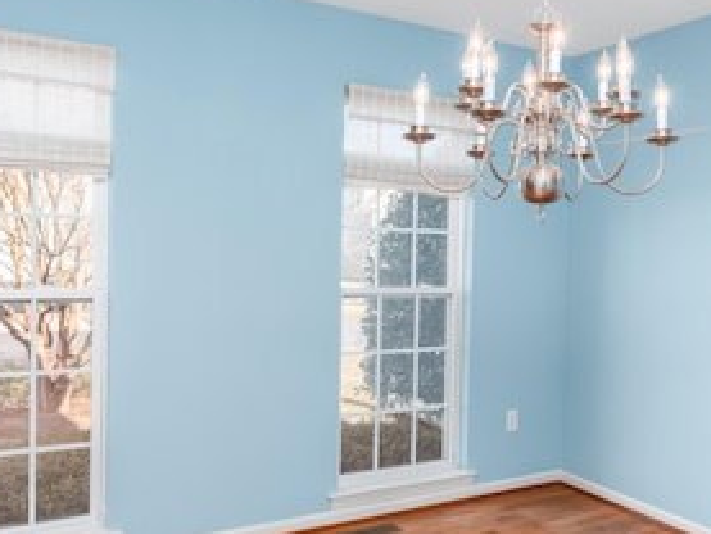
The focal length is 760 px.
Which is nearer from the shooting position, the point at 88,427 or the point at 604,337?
the point at 88,427

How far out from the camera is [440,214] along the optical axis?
422 centimetres

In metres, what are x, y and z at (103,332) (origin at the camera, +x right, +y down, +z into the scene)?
(-1.03, 0.28, 3.41)

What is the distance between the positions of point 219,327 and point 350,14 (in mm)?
1659

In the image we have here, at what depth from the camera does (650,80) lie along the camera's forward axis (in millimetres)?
3830

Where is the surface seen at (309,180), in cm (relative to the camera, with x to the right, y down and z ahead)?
(-20, -41, 376)

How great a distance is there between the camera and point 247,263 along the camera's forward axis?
3644mm

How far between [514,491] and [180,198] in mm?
2472

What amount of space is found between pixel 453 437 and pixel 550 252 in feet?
4.01

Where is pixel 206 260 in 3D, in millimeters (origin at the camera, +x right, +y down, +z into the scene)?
(-643, -28, 3561)

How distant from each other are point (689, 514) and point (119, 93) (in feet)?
10.9

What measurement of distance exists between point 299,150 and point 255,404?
1221 millimetres

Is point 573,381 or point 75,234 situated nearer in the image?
point 75,234

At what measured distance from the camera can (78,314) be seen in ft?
11.3

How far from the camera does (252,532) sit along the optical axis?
12.2 feet

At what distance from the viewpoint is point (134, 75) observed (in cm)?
340

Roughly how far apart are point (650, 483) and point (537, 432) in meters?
0.75

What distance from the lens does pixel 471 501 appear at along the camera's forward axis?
4193mm

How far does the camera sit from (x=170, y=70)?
347 cm

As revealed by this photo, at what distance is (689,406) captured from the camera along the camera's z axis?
3.65 meters

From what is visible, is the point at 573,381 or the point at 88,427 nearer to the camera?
the point at 88,427
